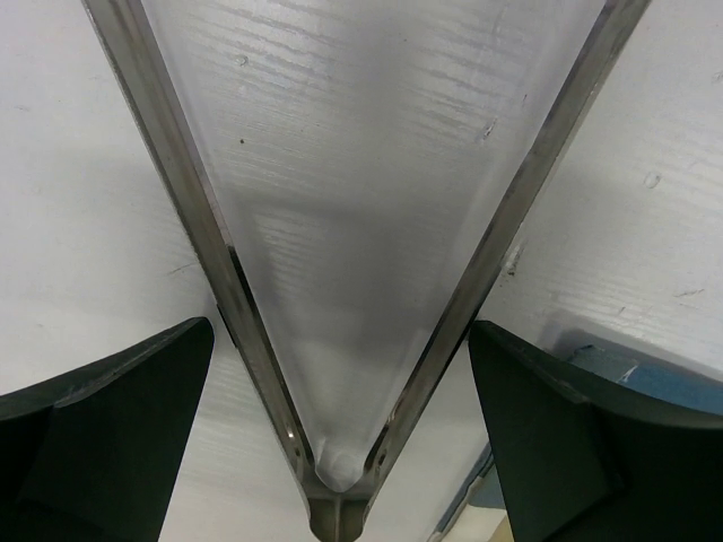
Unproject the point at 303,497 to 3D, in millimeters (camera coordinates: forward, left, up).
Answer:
(184, 23, -92)

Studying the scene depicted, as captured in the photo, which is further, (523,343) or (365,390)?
(365,390)

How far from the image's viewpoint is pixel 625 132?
12.0 centimetres

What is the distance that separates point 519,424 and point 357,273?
64 millimetres

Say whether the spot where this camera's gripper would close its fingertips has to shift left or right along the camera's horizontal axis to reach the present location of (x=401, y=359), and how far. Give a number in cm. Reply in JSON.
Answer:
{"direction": "right", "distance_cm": 2.1}

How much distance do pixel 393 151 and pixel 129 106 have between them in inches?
2.93

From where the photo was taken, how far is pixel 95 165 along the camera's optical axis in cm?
12.9

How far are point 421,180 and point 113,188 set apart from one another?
0.301 feet

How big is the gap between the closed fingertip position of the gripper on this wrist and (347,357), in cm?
1.2

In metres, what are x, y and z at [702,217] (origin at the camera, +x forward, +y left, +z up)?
(0.129, -0.102, 0.018)

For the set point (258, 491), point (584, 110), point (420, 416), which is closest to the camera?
point (584, 110)

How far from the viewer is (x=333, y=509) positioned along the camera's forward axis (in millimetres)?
187

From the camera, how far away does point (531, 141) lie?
0.122 m

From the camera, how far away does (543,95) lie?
11.7 cm

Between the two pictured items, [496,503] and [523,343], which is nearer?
[523,343]

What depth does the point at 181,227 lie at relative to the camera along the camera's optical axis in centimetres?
13.6

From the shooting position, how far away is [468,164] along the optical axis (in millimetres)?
125

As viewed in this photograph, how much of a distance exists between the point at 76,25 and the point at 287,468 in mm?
164

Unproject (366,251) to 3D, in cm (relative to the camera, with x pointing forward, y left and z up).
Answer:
(13.8, -0.3, 0.8)

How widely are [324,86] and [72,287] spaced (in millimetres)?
106

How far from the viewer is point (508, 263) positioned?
5.43 inches

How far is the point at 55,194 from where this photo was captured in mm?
133

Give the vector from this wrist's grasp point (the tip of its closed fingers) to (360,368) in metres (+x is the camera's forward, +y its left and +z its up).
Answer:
(0.008, -0.007, -0.015)

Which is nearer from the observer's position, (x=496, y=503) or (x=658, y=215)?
(x=658, y=215)

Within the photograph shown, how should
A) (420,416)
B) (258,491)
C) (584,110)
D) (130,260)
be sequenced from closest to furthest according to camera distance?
(584,110) → (130,260) → (420,416) → (258,491)

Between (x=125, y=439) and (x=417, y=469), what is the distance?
11.8cm

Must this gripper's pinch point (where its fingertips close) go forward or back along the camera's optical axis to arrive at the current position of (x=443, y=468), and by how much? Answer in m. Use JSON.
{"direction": "forward", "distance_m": 0.027}
